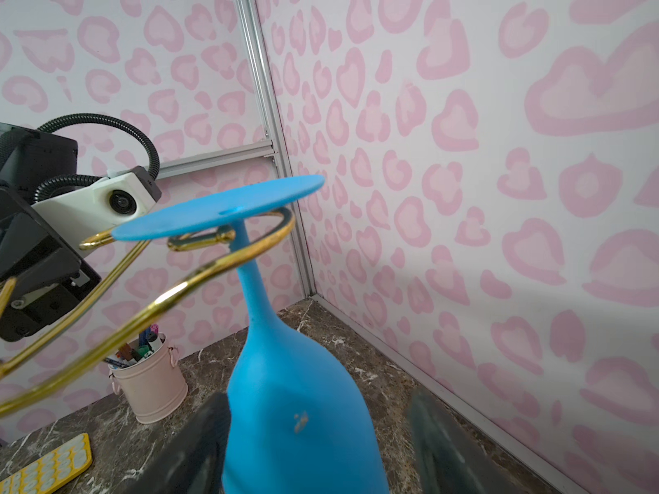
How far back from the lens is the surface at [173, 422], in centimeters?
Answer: 47.0
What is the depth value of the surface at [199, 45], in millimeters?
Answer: 592
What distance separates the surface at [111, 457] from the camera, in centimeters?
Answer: 42.7
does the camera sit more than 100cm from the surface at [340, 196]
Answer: no
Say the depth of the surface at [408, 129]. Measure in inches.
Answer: 14.9
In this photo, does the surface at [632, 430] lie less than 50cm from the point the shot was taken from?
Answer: yes
